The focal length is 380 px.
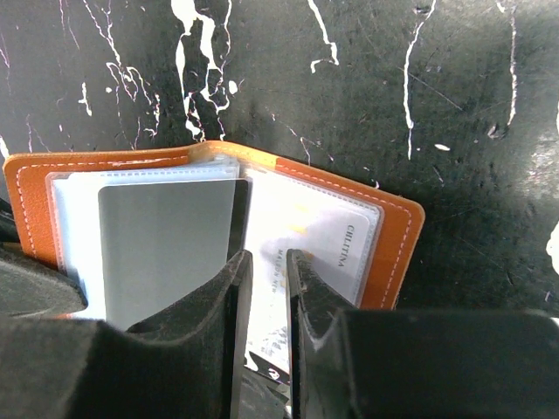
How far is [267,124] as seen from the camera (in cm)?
14.5

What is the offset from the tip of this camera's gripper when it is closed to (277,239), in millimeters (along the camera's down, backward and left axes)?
(-7, -7, -4)

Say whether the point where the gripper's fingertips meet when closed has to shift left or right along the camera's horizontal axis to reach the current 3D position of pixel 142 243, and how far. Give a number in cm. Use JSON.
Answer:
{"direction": "left", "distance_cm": 4.8}

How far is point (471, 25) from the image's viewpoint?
0.336 ft

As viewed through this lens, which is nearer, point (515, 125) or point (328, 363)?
point (328, 363)

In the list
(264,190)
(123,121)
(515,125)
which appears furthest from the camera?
(123,121)

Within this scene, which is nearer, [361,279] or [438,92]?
[438,92]

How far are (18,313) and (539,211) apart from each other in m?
0.182

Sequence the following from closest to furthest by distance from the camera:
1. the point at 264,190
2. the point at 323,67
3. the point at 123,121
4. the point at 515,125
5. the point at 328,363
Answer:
the point at 328,363, the point at 515,125, the point at 323,67, the point at 264,190, the point at 123,121

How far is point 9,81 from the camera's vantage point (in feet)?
0.717

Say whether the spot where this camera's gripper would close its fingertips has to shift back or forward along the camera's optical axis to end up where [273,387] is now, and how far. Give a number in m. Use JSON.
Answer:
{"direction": "forward", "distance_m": 0.054}

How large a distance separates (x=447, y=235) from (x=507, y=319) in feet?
0.327

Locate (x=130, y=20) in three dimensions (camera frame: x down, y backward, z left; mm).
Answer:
(-79, -160, 62)

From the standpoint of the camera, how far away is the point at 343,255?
5.71 inches

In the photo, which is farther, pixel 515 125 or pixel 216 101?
pixel 216 101

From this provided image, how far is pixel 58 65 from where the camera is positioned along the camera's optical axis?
19.3cm

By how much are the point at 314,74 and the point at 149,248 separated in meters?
0.091

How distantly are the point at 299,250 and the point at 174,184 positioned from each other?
0.176 ft

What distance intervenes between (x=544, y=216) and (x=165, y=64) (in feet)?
0.489

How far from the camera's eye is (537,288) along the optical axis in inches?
4.61

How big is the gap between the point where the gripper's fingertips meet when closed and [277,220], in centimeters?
1.6

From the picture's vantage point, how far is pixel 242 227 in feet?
0.531

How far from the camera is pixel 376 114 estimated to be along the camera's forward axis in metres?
0.123

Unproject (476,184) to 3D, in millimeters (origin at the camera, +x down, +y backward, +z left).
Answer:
(-8, -116, -61)

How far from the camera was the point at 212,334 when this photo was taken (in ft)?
0.263

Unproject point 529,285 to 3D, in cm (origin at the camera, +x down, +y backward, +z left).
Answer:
(2.4, -11.8, -8.0)

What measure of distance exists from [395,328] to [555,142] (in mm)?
100
